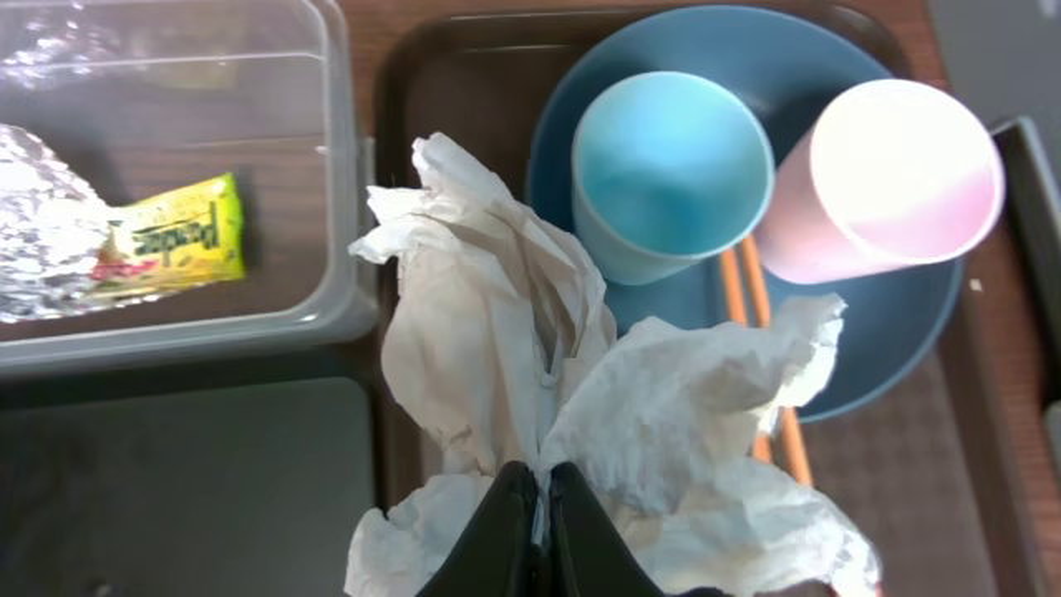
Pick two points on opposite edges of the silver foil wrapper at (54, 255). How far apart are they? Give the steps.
True span ≈ 8.0 cm
Edges: (54, 153), (54, 317)
Span in pixels = 317 - 153 = 164 px
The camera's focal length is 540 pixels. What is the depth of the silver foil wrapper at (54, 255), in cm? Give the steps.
Distance from the camera = focal length * true span / span in pixels = 540 * 8.0 / 164 = 26.3 cm
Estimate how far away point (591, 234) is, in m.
0.217
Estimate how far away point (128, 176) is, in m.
0.283
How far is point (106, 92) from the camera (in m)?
0.242
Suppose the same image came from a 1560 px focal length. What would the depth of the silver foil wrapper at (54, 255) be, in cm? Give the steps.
Distance from the camera = focal length * true span / span in pixels = 1560 * 8.0 / 164 = 76.1 cm
